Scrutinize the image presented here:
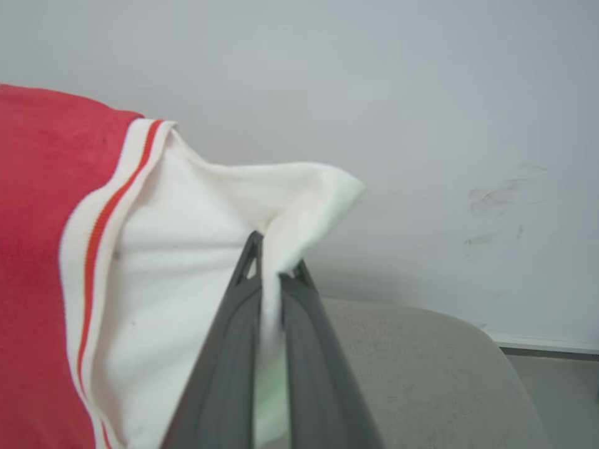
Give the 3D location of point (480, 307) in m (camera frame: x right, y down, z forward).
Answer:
(0.398, 0.182, 0.709)

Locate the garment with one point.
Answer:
(217, 224)

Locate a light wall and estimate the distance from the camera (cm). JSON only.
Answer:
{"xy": [429, 93], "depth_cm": 39.1}

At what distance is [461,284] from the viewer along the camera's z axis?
2.123 feet

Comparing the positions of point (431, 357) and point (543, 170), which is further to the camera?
point (543, 170)

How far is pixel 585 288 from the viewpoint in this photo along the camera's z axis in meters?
0.68

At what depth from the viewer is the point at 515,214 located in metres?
0.53

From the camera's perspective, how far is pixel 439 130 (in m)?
0.42

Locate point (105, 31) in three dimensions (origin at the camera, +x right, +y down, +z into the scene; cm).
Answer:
(-21.9, -22.0, 31.5)

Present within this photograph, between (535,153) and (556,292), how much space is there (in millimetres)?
392

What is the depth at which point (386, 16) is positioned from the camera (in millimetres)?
333

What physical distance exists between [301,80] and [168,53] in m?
0.16

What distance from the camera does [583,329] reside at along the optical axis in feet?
2.45

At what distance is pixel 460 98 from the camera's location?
398 mm

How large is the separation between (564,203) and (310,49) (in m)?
0.48

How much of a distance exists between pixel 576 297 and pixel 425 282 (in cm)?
35.4

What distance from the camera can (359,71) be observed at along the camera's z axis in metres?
0.37

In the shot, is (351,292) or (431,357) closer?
(431,357)

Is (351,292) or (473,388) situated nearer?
(473,388)
